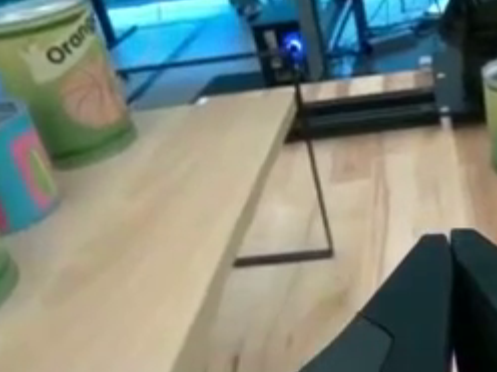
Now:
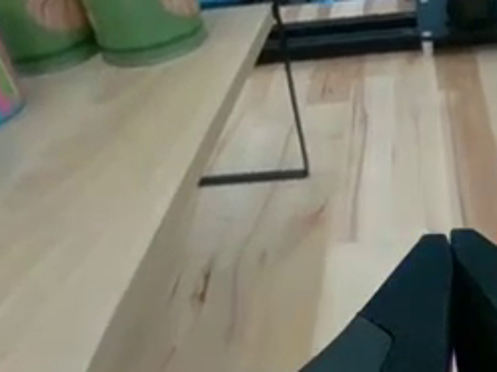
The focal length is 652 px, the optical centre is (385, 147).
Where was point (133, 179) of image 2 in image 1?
[166, 275]
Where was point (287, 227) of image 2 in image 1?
[313, 308]
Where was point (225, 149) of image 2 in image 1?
[250, 229]
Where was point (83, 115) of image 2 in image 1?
[117, 209]
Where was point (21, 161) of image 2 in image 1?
[58, 257]
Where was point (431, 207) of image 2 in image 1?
hidden
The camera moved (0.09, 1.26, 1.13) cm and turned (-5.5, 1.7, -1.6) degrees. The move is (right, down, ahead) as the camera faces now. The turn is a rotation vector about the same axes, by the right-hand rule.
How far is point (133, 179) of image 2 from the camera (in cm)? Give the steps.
Same point in image 1: (166, 275)
Lens distortion: small
Corrected for the turn = (166, 275) rotated by (5.5, -1.7, 1.6) degrees = (145, 206)
Shift in y = 206 - 179 = 27 px
Pixels from centre = 206 - 147 = 59 px
Depth = (focal length × move down - pixels from centre × move ahead) / shift = (652 × 1.26 - 59 × 1.13) / 27 = (821.52 - 66.67) / 27 = 754.85 / 27 = 28.0 cm
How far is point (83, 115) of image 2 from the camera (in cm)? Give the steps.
Same point in image 1: (117, 209)
Lens distortion: small
Corrected for the turn = (117, 209) rotated by (5.5, -1.7, 1.6) degrees = (94, 139)
Shift in y = 139 - 115 = 24 px
Pixels from centre = 139 - 147 = -8 px
Depth = (focal length × move down - pixels from centre × move ahead) / shift = (652 × 1.26 - (-8) × 1.13) / 24 = (821.52 - (-9.04)) / 24 = 830.56 / 24 = 34.6 cm
